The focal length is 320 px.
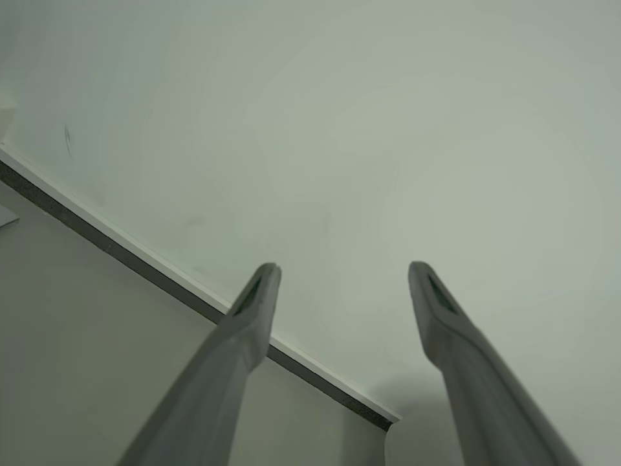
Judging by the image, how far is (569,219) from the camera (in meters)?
0.55

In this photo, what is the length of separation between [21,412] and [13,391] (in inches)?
1.26

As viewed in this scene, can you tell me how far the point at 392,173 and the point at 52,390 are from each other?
63.2 cm

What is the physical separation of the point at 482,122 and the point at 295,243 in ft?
1.30

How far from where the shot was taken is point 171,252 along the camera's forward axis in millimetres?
679

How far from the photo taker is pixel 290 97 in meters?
0.53

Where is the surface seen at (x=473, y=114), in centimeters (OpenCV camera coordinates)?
(26.6, -19.5, 50.1)

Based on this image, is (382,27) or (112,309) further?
(112,309)

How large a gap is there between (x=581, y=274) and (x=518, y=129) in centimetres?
33.9

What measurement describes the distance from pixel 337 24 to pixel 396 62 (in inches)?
4.14

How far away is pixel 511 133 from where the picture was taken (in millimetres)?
504

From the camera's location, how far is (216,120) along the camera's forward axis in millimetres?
556

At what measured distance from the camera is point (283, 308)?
707 mm

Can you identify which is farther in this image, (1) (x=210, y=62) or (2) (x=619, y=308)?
(2) (x=619, y=308)

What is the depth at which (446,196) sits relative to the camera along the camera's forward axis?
56.1 cm

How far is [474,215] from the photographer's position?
568mm

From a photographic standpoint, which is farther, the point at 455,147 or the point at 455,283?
the point at 455,283

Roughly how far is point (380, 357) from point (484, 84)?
1.981 feet

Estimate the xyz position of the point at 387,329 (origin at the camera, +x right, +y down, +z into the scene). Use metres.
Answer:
(0.176, 0.220, 0.702)

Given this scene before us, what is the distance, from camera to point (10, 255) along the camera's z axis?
0.56m

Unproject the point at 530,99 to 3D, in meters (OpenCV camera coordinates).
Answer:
(0.353, -0.215, 0.481)
